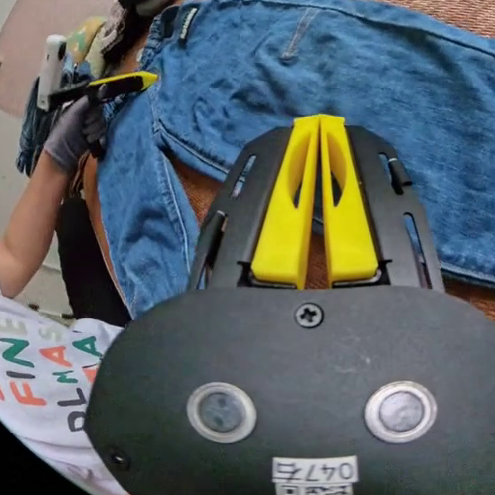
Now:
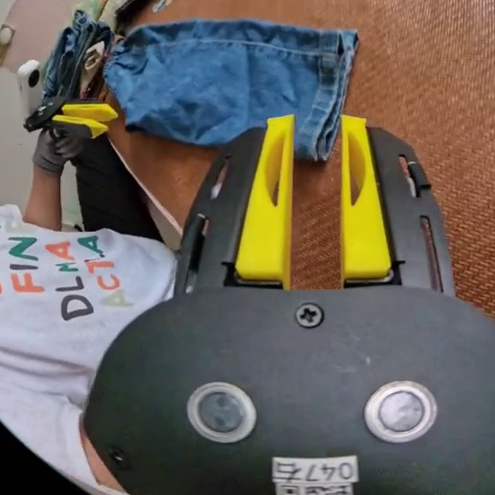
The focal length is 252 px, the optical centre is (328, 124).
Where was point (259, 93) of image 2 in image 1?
hidden
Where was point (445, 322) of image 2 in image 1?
on the gripper
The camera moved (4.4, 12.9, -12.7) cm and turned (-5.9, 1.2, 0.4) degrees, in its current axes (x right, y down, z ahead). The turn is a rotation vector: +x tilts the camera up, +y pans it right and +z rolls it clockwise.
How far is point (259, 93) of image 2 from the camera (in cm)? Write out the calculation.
Match in image 1: hidden, so can't triangulate
Estimated depth ≈ 29.0 cm
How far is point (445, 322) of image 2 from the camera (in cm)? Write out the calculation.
Match in image 1: it moves with the camera, so can't triangulate
Estimated depth ≈ 4.1 cm
